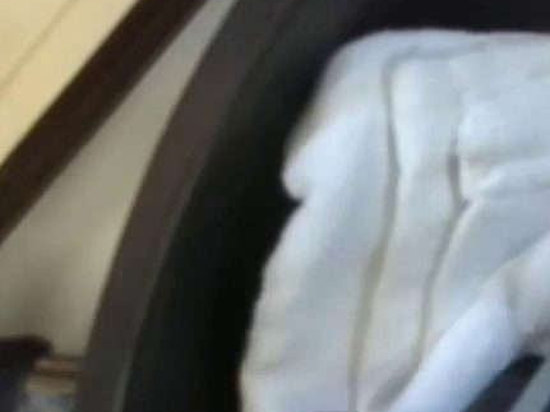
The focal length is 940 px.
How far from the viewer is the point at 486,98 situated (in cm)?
14.8

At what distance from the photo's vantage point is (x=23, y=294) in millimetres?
195

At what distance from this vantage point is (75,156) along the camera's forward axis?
7.44 inches

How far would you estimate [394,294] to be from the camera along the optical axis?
0.149 metres

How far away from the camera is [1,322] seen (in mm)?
197

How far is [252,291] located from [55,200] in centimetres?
5.4

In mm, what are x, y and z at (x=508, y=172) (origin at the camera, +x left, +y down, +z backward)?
(-37, -6, -145)

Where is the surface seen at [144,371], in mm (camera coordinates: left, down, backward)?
(18, 24, -139)

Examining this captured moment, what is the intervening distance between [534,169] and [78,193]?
89 millimetres

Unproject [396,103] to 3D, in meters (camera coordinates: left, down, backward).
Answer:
(-0.019, -0.016, -0.149)

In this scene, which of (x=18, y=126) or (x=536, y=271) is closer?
(x=536, y=271)

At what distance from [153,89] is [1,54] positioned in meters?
0.027

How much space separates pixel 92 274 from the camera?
191 millimetres

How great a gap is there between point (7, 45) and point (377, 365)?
0.080 metres

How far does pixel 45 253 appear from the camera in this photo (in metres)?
0.193

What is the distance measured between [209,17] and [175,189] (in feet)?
0.171

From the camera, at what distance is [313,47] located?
0.145 m

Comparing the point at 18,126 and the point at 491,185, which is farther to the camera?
the point at 18,126

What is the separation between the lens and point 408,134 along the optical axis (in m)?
0.149

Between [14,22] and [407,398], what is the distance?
89mm
